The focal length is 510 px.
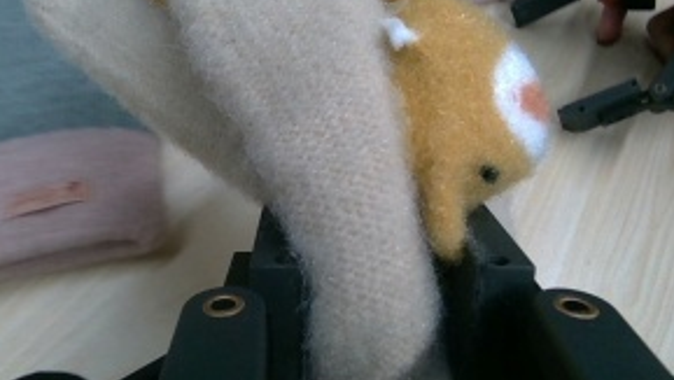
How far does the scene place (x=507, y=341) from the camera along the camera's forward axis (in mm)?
80

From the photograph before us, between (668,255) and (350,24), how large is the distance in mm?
262

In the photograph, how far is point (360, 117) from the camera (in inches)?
3.13

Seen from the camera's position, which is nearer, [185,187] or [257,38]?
[257,38]

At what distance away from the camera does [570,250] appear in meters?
0.255

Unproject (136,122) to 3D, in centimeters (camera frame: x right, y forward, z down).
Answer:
(-8.8, 22.0, -3.0)

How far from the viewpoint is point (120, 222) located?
18.9 centimetres

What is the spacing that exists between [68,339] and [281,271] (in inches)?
5.79

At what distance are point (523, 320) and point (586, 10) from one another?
34.7cm

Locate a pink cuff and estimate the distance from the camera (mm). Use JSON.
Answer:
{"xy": [29, 148], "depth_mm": 200}

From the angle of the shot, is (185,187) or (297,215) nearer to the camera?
(297,215)

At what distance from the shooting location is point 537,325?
0.233 ft

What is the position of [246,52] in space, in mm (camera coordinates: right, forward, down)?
(-14, 80, -22)

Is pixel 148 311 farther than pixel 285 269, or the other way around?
pixel 148 311

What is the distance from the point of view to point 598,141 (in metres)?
0.296

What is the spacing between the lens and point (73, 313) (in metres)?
0.190

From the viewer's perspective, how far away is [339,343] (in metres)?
0.082

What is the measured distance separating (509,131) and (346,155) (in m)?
0.029
